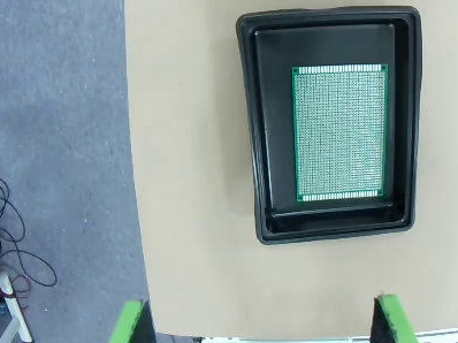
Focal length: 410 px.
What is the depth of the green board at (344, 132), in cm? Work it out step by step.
Real span ~ 8.0 cm
Edges: (295, 132), (386, 132)
Span in pixels = 386 - 295 = 91 px
Distance = focal length * real span / span in pixels = 410 * 8.0 / 91 = 36.0 cm
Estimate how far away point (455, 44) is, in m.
0.319
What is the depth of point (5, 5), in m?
1.087
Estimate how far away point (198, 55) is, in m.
0.325
